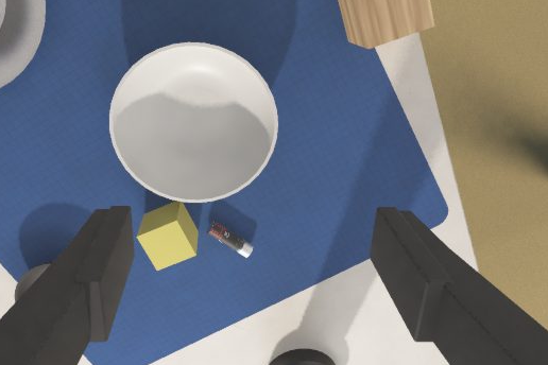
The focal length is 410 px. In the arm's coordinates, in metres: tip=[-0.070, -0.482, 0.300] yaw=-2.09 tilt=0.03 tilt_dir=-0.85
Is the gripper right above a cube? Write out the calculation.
Cube: at (386, 3)
Spot straight below the gripper: (230, 75)
Error right in the picture ≈ 0.116 m
Error up in the picture ≈ 0.063 m
Picture right, in the arm's axes = (cos(yaw), sin(yaw)) = (cos(-2.09), sin(-2.09)) = (-0.496, -0.868)
Picture up, in the arm's axes = (-sin(yaw), cos(yaw)) = (0.868, -0.496)
Move = error right × picture right + error up × picture up = 0.116 × (-0.496, -0.868) + 0.063 × (0.868, -0.496) = (-0.003, -0.132) m
Goal = tip + move = (-0.070, -0.482) + (-0.003, -0.132) = (-0.073, -0.614) m
Length of the move = √((-0.003)² + (-0.132)²) = 0.132 m
Lined up (within 0.02 m)? 0.132 ≥ 0.02, so no
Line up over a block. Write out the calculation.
Block: at (168, 235)
Spot straight below the gripper: (230, 75)
Error right in the picture ≈ -0.056 m
Error up in the picture ≈ -0.145 m
Picture right, in the arm's axes = (cos(yaw), sin(yaw)) = (cos(-2.09), sin(-2.09)) = (-0.496, -0.868)
Picture up, in the arm's axes = (-sin(yaw), cos(yaw)) = (0.868, -0.496)
Move = error right × picture right + error up × picture up = -0.056 × (-0.496, -0.868) + (-0.145) × (0.868, -0.496) = (-0.098, 0.121) m
Goal = tip + move = (-0.070, -0.482) + (-0.098, 0.121) = (-0.168, -0.361) m
Length of the move = √((-0.098)² + 0.121²) = 0.156 m
Lined up already (within 0.02 m)? 0.156 ≥ 0.02, so no
